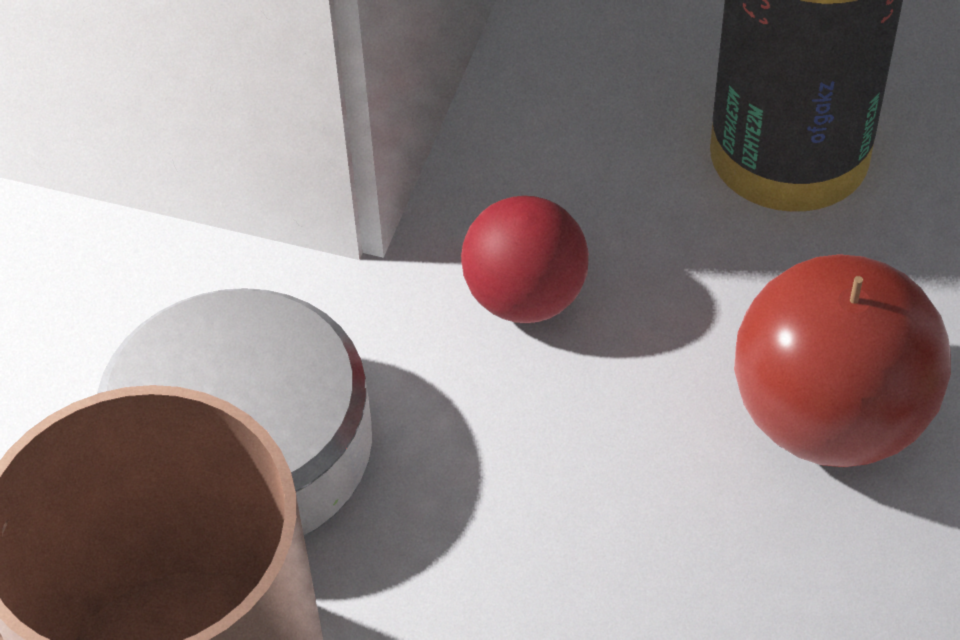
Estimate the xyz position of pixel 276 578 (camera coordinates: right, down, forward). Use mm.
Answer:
(-52, 65, 492)

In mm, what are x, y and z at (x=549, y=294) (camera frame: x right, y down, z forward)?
(23, -8, 636)

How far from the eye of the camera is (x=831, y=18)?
61.5 cm

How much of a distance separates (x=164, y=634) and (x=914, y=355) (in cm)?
24.2

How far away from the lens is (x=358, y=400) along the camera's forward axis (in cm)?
60.5

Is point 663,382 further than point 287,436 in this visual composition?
Yes

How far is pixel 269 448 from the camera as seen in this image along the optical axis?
51.4cm

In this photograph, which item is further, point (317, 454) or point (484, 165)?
point (484, 165)

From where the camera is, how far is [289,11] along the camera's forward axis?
23.31 inches

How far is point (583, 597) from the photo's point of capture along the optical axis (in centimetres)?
59.8

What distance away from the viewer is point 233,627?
484 millimetres

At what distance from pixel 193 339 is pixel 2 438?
0.077 metres

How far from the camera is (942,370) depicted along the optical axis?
0.593 metres

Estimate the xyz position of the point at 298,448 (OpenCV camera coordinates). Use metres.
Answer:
(-0.055, 0.039, 0.592)

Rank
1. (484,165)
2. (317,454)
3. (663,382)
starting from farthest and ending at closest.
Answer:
(484,165), (663,382), (317,454)

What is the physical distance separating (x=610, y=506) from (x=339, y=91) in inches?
6.19

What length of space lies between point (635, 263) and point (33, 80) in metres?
0.215

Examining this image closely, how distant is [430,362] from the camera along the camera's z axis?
65.4 cm

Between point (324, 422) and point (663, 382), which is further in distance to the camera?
point (663, 382)

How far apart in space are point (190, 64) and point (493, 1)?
0.168m

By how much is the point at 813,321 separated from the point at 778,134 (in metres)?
0.098

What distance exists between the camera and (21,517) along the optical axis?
530 mm

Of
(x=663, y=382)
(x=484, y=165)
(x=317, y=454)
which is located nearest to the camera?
(x=317, y=454)
